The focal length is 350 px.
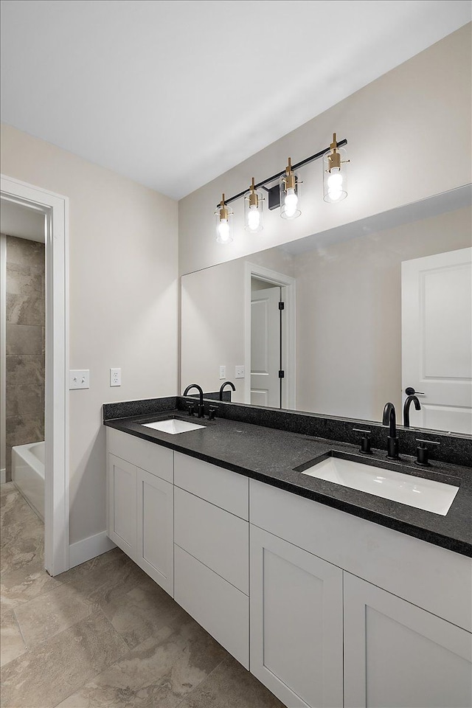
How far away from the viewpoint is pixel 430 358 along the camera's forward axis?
1.36 m

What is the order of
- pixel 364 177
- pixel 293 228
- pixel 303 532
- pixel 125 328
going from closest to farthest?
pixel 303 532 < pixel 364 177 < pixel 293 228 < pixel 125 328

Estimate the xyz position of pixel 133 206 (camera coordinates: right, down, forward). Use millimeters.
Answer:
(-671, -965, 2277)

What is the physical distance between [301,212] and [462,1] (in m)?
0.87

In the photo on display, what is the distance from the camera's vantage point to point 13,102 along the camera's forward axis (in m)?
1.61

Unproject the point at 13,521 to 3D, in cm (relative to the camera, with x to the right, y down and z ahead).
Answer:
(-161, 122, 253)

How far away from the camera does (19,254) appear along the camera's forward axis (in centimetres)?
336

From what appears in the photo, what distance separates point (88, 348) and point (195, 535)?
1.22 meters

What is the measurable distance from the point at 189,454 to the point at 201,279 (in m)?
1.32

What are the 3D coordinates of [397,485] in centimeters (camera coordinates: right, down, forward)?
(55, 45, 119)

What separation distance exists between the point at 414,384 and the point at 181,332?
1.62m

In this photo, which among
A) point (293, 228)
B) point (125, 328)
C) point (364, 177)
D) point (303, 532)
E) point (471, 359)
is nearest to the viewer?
point (303, 532)

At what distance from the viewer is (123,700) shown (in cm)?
125

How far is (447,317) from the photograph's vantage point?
1315 millimetres

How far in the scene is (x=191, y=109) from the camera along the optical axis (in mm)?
1664

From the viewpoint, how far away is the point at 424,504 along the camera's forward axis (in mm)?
1098

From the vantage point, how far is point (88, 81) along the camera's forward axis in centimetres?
150

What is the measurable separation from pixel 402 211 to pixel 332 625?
1.46 m

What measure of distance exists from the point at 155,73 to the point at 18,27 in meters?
0.49

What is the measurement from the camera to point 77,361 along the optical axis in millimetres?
2006

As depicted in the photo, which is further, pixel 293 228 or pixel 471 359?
pixel 293 228

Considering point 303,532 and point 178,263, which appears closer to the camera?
point 303,532
